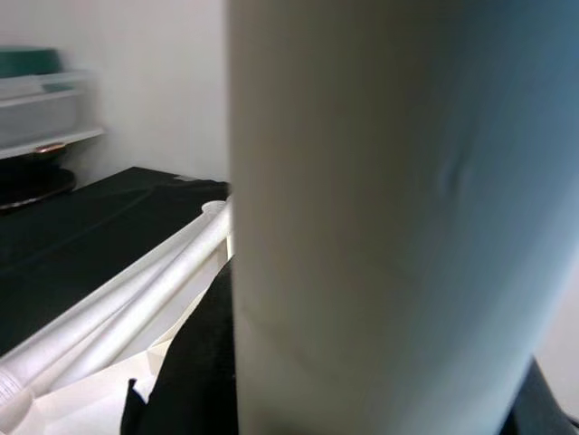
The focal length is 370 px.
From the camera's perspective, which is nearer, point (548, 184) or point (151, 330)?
point (548, 184)

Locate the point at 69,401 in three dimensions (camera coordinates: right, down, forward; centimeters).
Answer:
(-19.4, 15.8, 31.8)

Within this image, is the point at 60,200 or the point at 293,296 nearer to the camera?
the point at 293,296

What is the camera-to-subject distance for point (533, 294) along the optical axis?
6.3 centimetres

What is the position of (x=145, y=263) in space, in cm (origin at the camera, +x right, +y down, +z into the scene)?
(-19.9, 6.0, 49.5)

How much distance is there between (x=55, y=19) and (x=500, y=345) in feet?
3.274

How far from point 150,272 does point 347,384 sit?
1.464 ft

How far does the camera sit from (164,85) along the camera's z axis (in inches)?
30.35

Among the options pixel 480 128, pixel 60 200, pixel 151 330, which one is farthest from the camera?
pixel 60 200

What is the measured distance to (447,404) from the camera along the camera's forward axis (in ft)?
0.212

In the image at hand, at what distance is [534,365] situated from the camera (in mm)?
69

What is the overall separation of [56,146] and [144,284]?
49.0 centimetres

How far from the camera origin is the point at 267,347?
6.6 cm

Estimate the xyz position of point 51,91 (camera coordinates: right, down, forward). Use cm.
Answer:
(-50.3, -26.4, 76.2)

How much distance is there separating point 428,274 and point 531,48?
1.25 inches

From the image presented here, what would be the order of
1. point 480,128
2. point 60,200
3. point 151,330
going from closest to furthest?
point 480,128 → point 151,330 → point 60,200

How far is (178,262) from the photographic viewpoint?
0.465 metres

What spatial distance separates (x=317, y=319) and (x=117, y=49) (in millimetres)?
880

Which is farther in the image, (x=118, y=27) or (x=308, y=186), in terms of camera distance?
(x=118, y=27)

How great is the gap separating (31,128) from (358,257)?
2.928ft

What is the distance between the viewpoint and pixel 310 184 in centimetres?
5.5

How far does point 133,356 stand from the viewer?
14.09 inches

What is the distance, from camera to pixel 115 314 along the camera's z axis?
399 millimetres
